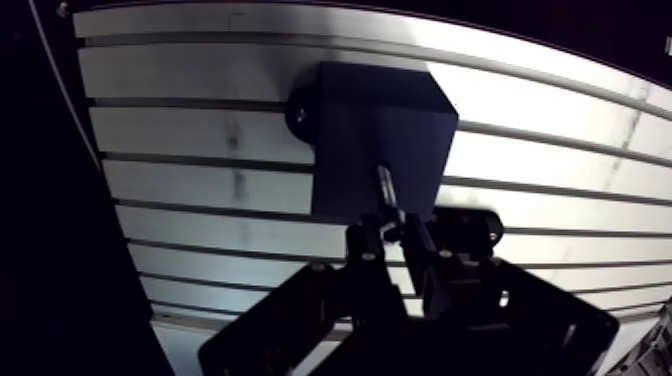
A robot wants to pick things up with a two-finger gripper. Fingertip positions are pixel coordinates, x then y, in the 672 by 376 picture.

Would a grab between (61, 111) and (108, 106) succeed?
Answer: No

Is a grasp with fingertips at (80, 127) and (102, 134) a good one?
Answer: Yes

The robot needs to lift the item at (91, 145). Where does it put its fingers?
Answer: [[80, 142], [107, 149]]

